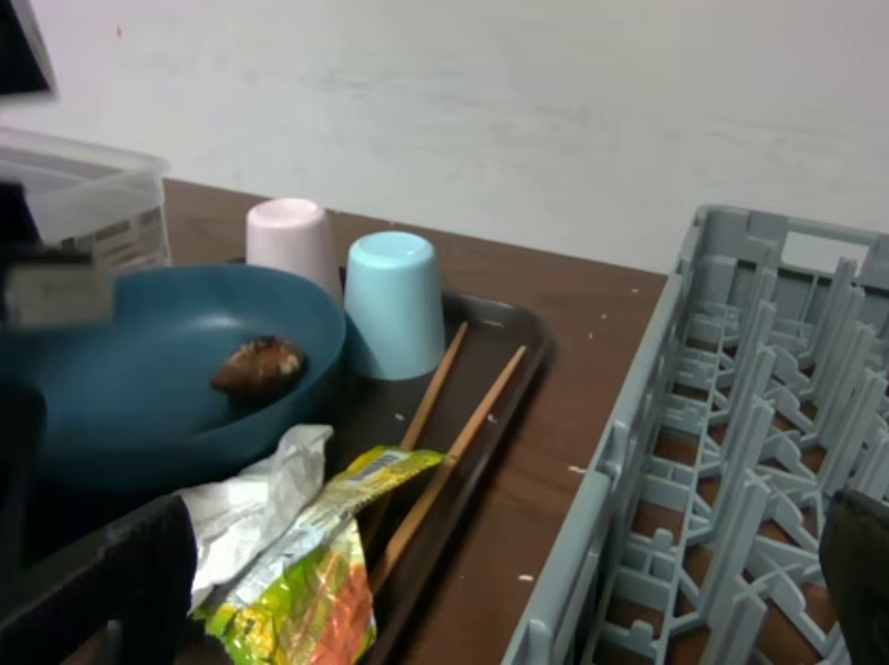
Measured at the fingertips, my distance to the white tissue seen at <244, 507> is 0.212 metres.
The forward distance from the fingertips along the gripper's axis to the bowl seen at <241, 305> is 0.331 metres.
